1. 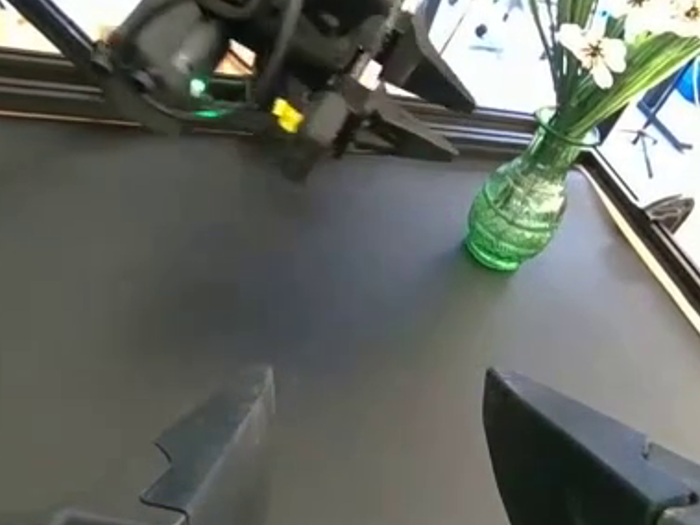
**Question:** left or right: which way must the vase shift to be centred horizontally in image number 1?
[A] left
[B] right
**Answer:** A

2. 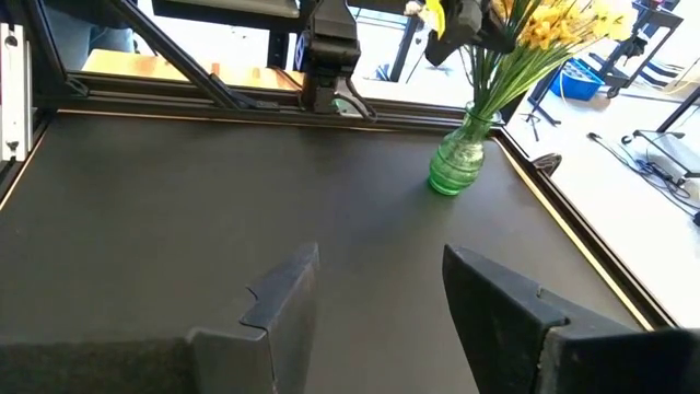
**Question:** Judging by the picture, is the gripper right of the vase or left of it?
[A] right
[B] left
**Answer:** B

